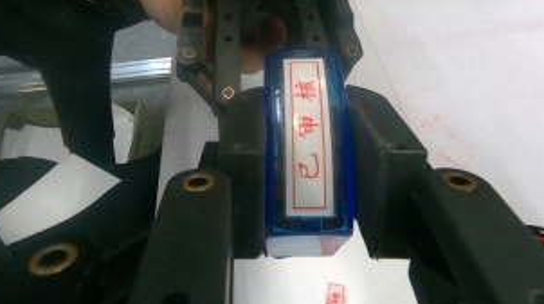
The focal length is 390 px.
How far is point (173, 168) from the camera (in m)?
0.296
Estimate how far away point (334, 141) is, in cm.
8.8
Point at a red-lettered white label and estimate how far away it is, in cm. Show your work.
Position in the image: (305, 96)
Edge pixels: (304, 60), (310, 215)
Size in pixels = √((310 - 304)² + (215 - 60)²) = 155 px
Actual size ≈ 3.6 cm
Distance = focal length · actual size / size in pixels = 390 · 3.6 / 155 = 9.1 cm
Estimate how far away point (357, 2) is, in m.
0.437
